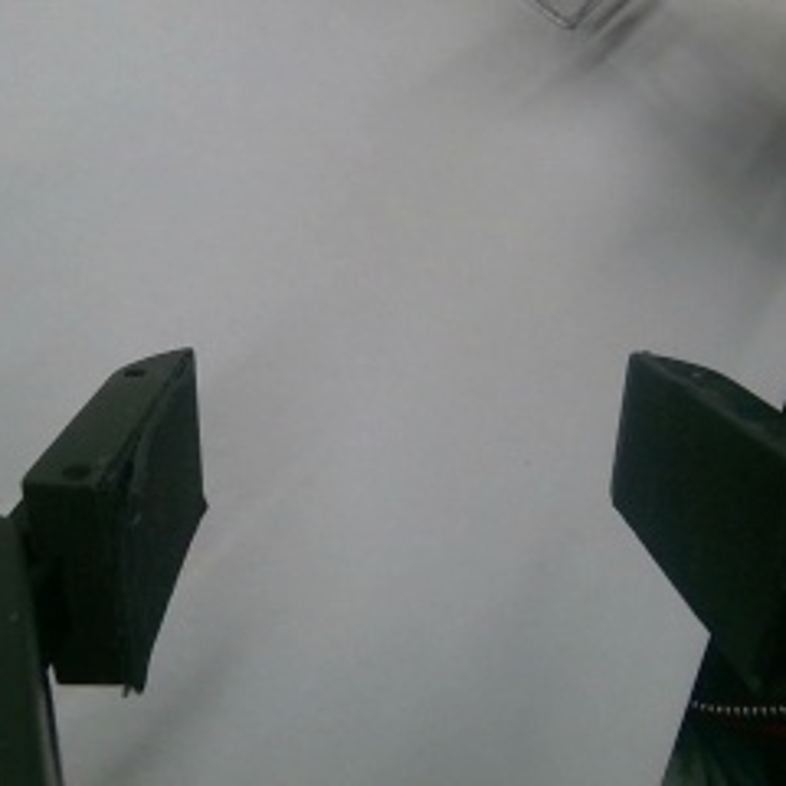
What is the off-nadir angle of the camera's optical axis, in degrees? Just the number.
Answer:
37
